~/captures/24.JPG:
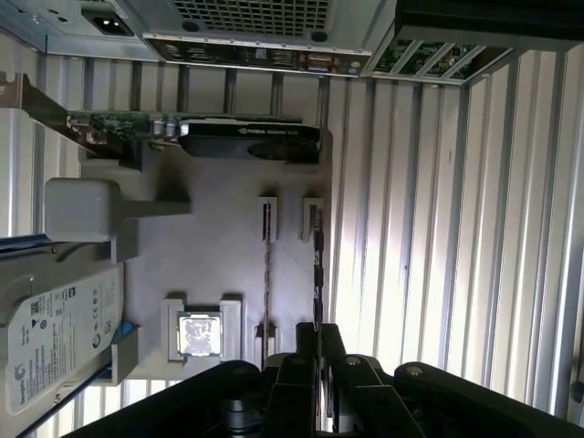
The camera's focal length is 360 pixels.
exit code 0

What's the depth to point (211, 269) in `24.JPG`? 299 mm
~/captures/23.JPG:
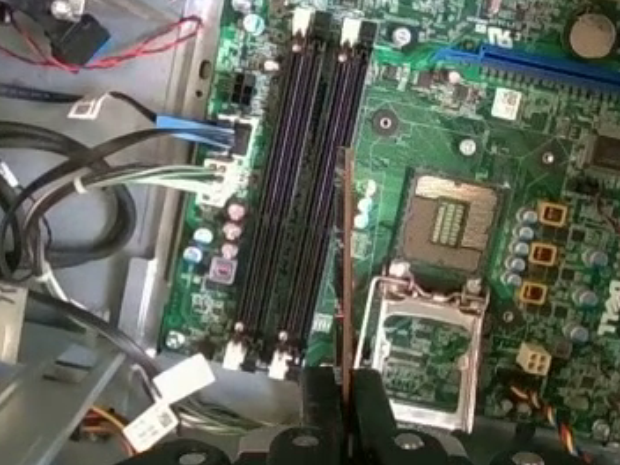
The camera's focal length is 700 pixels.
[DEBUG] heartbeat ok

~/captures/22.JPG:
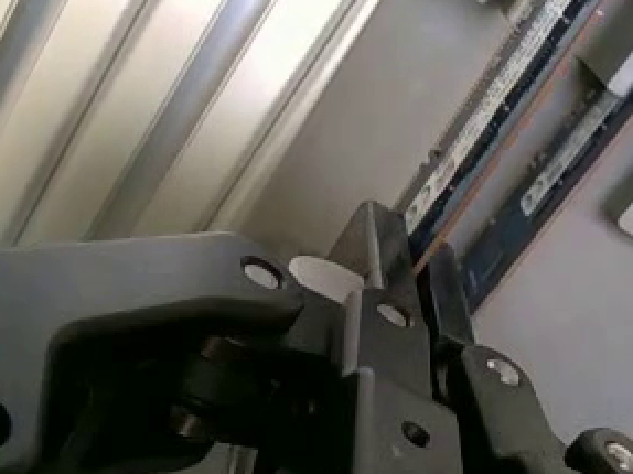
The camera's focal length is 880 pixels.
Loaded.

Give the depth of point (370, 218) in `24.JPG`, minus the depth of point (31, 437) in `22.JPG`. 237 mm
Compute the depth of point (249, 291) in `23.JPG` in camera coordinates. 318 mm
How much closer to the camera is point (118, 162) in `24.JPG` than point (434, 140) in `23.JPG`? 55 mm
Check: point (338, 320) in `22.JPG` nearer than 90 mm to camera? no
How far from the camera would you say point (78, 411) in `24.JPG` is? 313 mm
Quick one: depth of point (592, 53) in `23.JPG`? 300 mm
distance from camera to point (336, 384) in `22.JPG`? 105 mm
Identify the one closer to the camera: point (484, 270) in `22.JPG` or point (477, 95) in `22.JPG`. point (477, 95) in `22.JPG`
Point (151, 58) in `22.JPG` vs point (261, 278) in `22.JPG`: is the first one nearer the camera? no
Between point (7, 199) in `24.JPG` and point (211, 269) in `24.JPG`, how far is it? 181 mm
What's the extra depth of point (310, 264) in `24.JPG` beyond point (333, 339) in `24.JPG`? 157 mm
